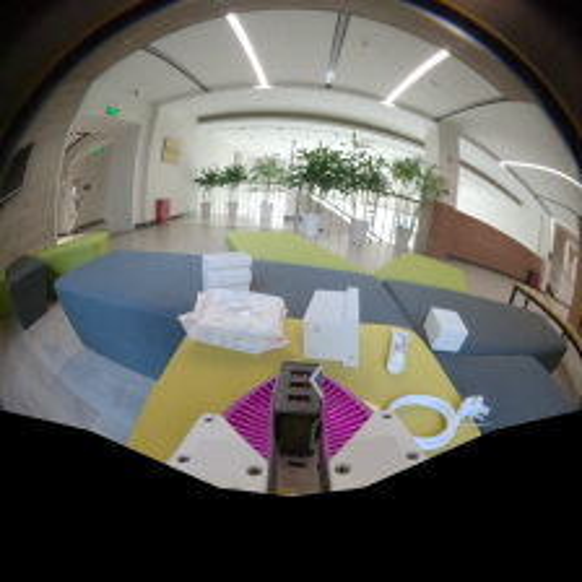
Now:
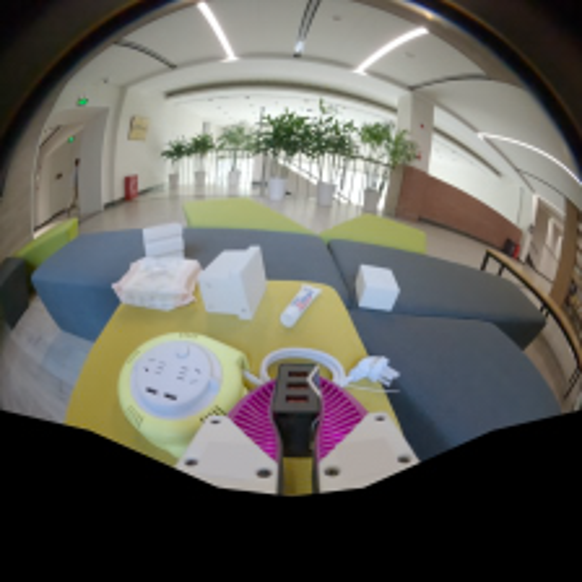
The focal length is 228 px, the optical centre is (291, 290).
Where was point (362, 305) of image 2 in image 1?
[435, 347]
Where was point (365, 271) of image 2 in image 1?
[437, 314]
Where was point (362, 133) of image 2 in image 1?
[393, 169]
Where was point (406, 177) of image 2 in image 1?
[436, 214]
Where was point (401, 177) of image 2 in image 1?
[431, 214]
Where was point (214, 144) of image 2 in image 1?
[247, 175]
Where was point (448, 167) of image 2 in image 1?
[473, 201]
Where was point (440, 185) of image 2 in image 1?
[467, 221]
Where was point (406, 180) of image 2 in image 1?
[436, 217]
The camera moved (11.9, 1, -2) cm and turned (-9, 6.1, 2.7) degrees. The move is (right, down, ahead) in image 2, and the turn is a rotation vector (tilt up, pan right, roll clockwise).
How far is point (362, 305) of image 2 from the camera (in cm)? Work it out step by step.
In image 1: (435, 347)
Lens distortion: too large to triangulate
Depth by eye ~ 47.4 cm
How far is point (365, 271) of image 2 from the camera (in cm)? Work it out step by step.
In image 1: (437, 314)
Lens distortion: too large to triangulate
Depth by eye ~ 49.4 cm
